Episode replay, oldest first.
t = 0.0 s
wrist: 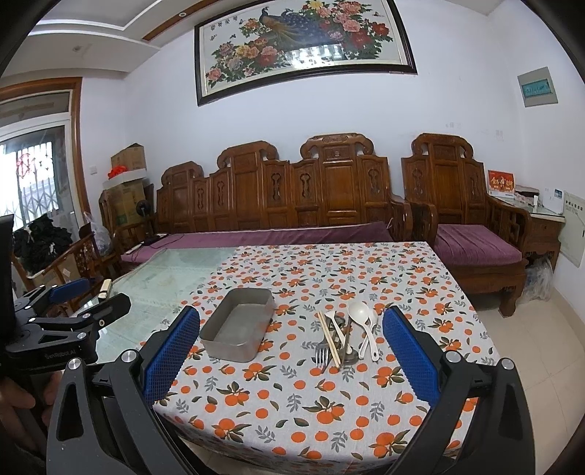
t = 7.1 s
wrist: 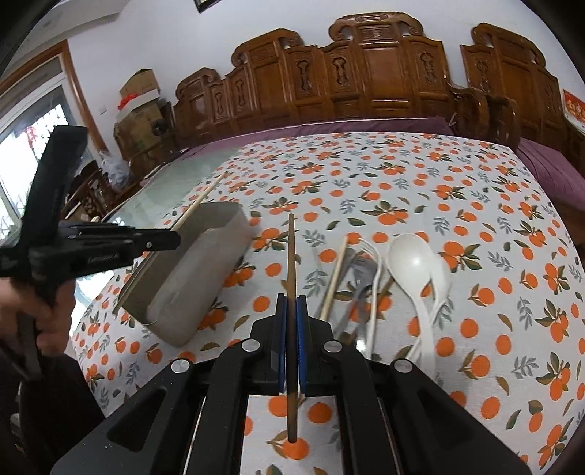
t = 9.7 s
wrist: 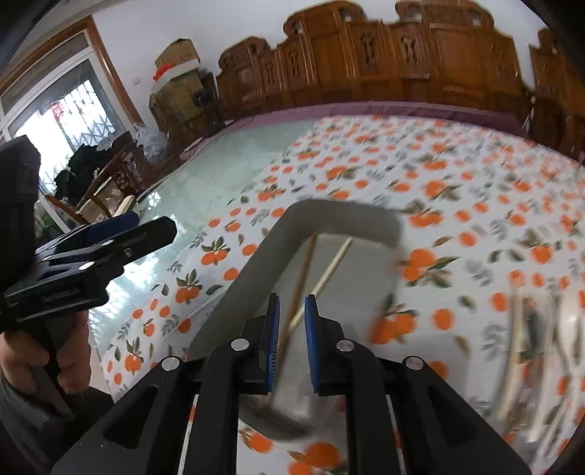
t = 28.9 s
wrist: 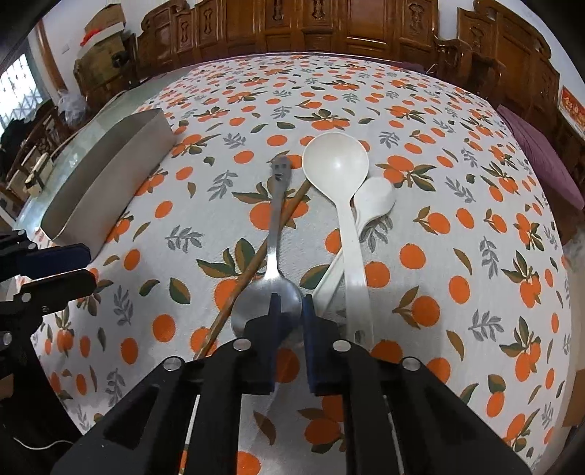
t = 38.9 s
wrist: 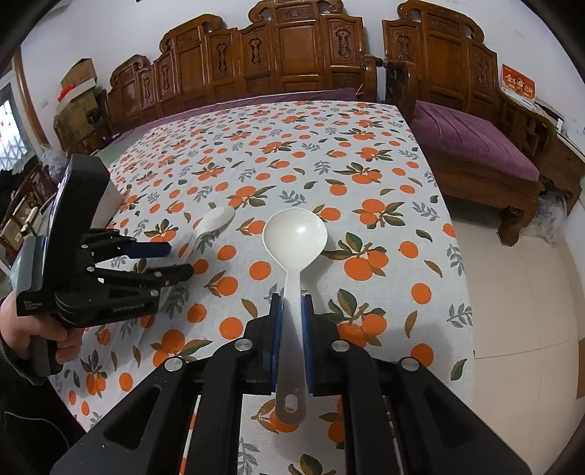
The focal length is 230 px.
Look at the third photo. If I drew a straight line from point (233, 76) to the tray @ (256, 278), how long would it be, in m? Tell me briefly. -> 1.84 metres or so.
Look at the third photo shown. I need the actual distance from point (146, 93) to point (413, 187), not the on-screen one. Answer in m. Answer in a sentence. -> I'd say 2.33 metres.
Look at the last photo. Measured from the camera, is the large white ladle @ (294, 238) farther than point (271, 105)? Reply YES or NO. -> NO.
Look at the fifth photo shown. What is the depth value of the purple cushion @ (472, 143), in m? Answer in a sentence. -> The camera is 0.51 metres from the purple cushion @ (472, 143).
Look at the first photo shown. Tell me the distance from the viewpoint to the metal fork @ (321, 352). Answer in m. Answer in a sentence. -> The depth is 0.42 metres.
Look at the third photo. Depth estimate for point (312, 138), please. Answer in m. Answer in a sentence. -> The camera is 0.50 metres from point (312, 138).
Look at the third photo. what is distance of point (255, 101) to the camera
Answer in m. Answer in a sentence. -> Point (255, 101) sits about 1.42 metres away.
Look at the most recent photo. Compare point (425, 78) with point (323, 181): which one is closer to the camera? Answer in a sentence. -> Point (323, 181) is the nearer one.
